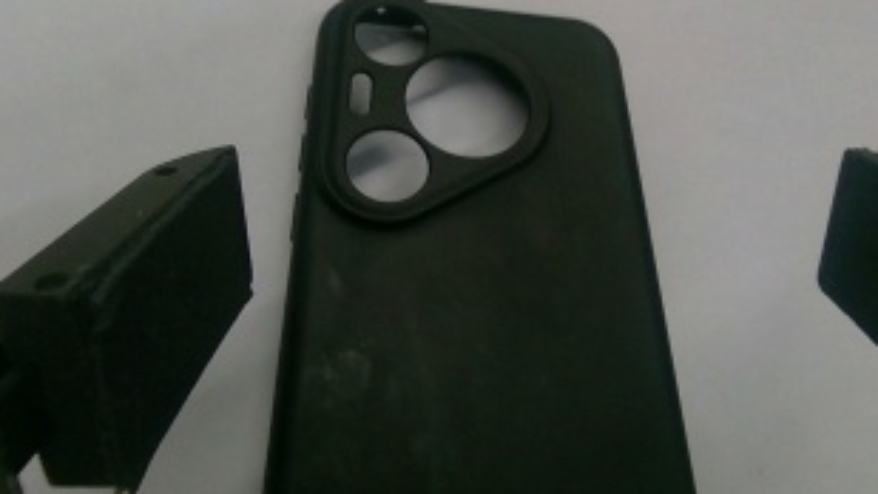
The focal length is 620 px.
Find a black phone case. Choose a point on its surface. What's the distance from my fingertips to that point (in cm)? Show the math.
Where the fingertips would meet: at (524, 175), depth ≈ 11.2 cm
Black phone case: at (475, 370), depth ≈ 11.7 cm
Ahead = object depth - fingertip depth = 11.7 - 11.2 = 0.5 cm
Right of the fingertips ≈ -0.9 cm
Down from the fingertips ≈ 3.7 cm
Straight-line distance = √(ahead² + right² + down²) = √(0.5² + (-0.9)² + 3.7²) = 3.8 cm
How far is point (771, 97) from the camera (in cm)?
18.0
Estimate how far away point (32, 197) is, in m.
0.128
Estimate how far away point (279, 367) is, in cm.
11.4
